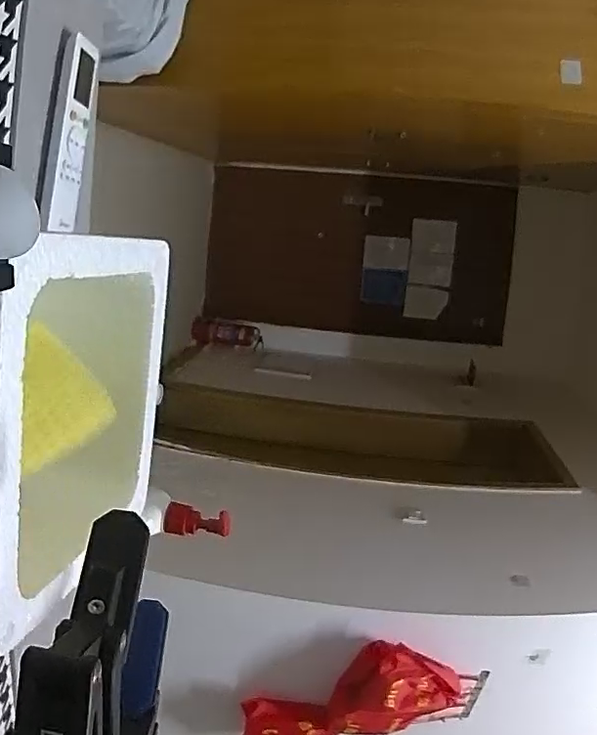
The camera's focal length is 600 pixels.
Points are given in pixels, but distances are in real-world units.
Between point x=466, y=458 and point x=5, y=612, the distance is 290 cm.
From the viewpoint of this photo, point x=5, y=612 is 21 cm away.
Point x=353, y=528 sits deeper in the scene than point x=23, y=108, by 151 cm.
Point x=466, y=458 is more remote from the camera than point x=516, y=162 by 44 cm.
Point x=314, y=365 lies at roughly 376 cm from the camera.
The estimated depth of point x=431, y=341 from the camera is 399 cm.
